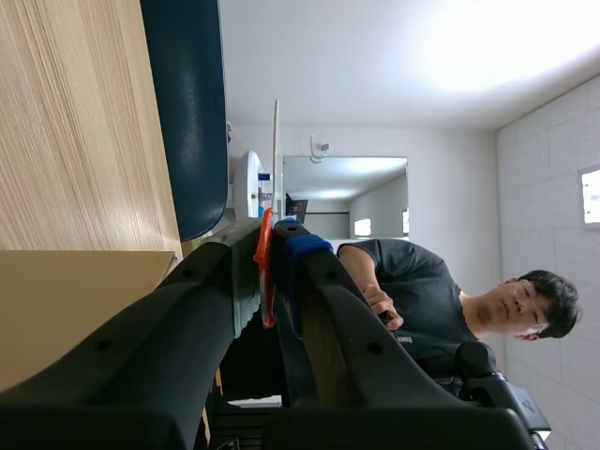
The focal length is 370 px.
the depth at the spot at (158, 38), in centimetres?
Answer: 47.5 cm from the camera.
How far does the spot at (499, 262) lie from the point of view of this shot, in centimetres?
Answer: 275.9 cm.
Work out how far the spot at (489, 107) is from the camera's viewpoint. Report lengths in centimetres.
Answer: The camera is 237.9 cm from the spot at (489, 107).
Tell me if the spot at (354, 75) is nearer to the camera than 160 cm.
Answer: No
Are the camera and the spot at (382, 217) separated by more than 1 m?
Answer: Yes
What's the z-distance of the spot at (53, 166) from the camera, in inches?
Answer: Estimated at 10.2 in.
